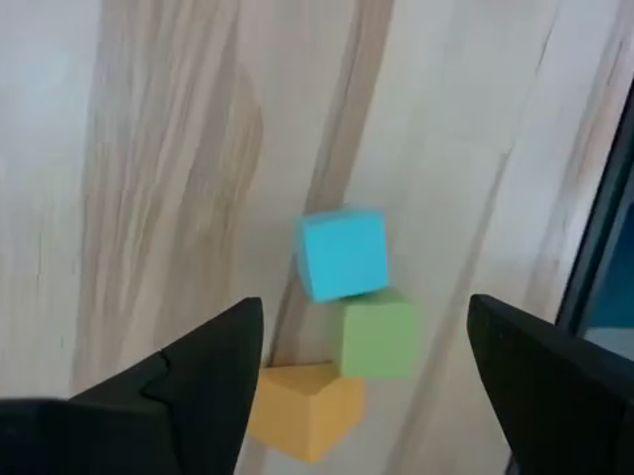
(1) Say whether the arm needs to shift left or right to align with the orange block at 305,409.
Solution: left
(2) In the eye-in-hand camera, how far vertically is the orange block at 305,409 from the gripper's approach line? Measure in m. Round it.
Solution: 0.06 m down
(3) sideways + vertical offset from gripper axis to the green cube at 378,335
Measure in m. Round it.
Solution: 0.01 m right; 0.03 m down
(4) How far to go forward till I'm level with the green cube at 378,335? Measure in m. Round it.
Solution: 0.04 m
(5) Fingertips: closer than 0.079 m to the light blue cube at 342,255? (yes/no)
Solution: yes
